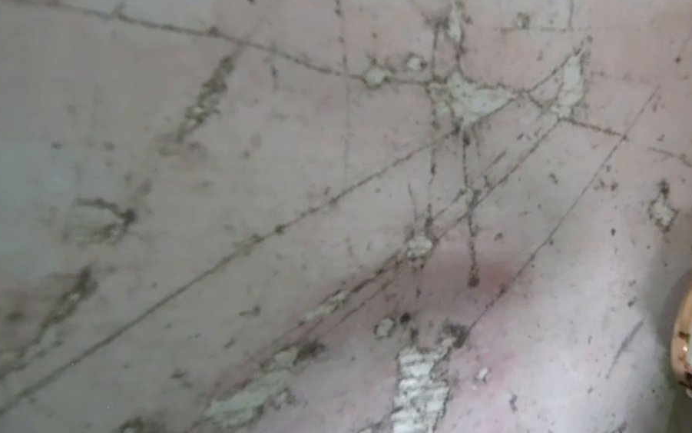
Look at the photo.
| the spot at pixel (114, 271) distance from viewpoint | 97mm |
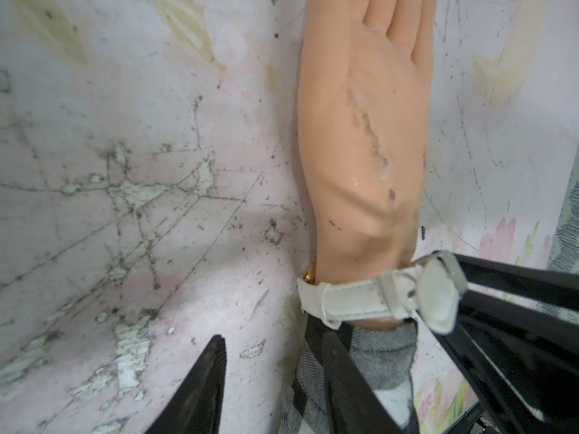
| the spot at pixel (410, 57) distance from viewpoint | 121mm |
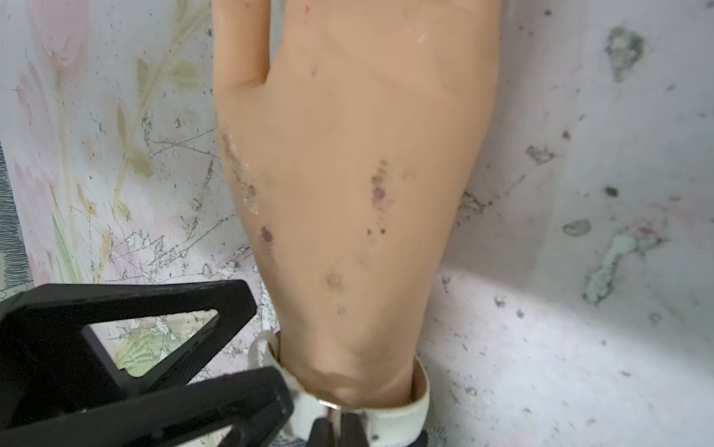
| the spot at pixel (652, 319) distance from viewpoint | 101mm |
